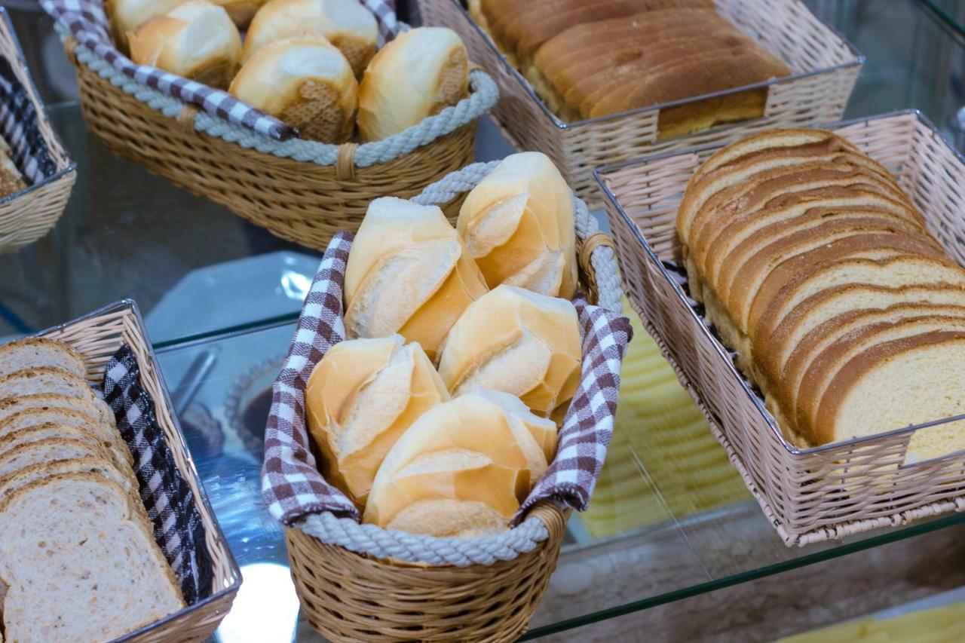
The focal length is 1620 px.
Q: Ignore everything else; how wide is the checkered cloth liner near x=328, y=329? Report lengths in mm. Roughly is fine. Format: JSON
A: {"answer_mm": 208}
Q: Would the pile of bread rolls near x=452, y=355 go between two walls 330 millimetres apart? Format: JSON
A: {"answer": true}
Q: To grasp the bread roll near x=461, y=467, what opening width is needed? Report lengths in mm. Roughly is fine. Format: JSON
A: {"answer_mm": 80}
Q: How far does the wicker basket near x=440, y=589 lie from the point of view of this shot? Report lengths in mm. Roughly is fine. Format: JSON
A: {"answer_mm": 923}
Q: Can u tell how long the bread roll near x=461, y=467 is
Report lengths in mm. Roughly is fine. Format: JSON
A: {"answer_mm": 124}
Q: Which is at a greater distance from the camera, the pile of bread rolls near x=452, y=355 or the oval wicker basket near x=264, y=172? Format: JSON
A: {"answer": "oval wicker basket"}
